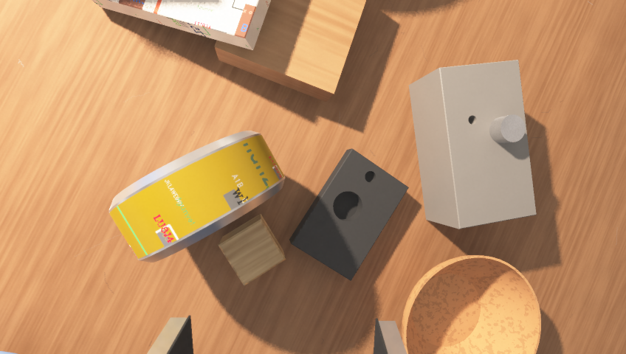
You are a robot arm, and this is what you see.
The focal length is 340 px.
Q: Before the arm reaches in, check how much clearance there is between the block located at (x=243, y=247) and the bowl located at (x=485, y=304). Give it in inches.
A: 3.2
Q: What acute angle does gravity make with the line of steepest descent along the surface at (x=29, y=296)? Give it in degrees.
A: 90
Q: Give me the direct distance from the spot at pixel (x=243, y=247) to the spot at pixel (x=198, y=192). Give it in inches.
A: 2.7
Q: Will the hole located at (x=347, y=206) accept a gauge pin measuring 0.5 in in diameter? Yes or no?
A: Yes
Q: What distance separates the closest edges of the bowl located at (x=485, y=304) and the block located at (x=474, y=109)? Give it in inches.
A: 0.7
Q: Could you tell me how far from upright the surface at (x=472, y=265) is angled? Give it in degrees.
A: 36
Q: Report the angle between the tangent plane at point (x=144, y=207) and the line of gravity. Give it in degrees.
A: 66
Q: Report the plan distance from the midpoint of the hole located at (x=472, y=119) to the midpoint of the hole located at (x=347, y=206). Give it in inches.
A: 3.5
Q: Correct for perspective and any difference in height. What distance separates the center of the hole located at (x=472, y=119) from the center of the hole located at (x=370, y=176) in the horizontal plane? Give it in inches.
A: 2.6
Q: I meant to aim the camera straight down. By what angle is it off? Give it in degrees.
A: 9
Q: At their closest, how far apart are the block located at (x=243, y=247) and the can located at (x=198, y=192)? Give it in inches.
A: 0.5
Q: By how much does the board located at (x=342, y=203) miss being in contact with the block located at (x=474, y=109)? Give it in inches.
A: 0.6
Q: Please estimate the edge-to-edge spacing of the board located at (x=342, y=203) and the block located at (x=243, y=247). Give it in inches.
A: 0.3
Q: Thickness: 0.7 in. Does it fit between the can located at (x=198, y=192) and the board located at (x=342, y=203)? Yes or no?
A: Yes
